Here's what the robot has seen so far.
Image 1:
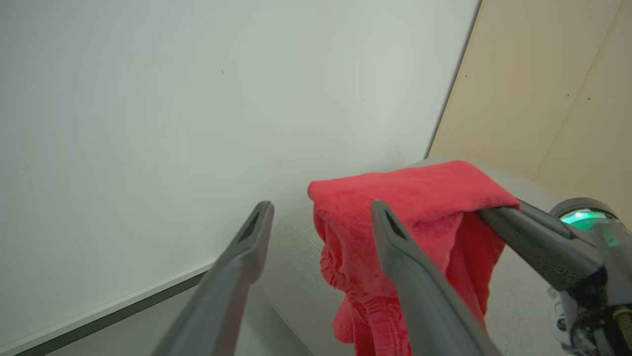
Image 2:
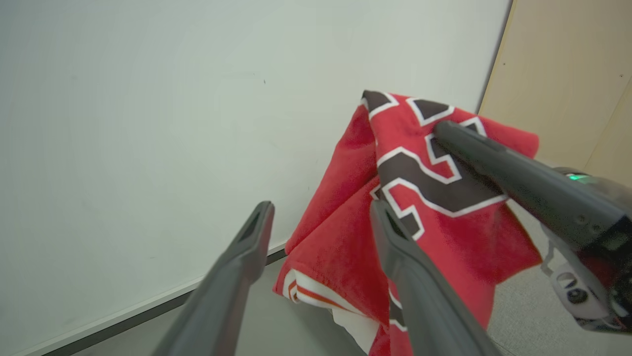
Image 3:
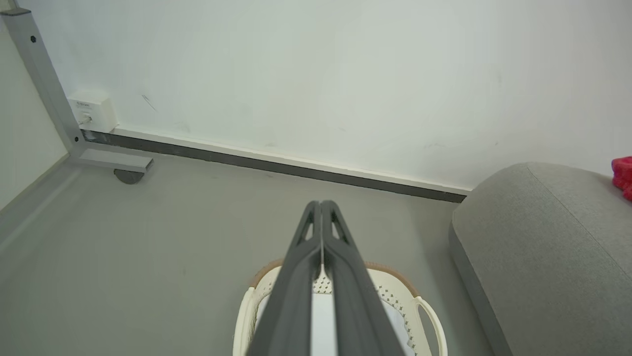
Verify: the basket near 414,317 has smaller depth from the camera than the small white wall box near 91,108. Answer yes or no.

yes

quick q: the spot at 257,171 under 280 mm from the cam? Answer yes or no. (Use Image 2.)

no

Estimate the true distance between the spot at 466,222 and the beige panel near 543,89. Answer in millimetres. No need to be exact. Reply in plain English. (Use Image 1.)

The distance is about 1314 mm.

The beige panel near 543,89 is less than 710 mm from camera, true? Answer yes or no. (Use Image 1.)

no

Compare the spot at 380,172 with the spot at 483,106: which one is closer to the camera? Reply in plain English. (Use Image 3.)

It's the spot at 483,106.

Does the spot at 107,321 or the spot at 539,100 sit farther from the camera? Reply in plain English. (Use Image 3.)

My answer is the spot at 539,100.

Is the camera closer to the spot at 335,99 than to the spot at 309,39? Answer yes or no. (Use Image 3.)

no

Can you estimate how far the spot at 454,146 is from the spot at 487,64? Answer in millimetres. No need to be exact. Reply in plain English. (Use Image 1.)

It comes to 430 mm.

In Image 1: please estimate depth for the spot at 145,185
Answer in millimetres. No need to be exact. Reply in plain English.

The spot at 145,185 sits about 520 mm away.

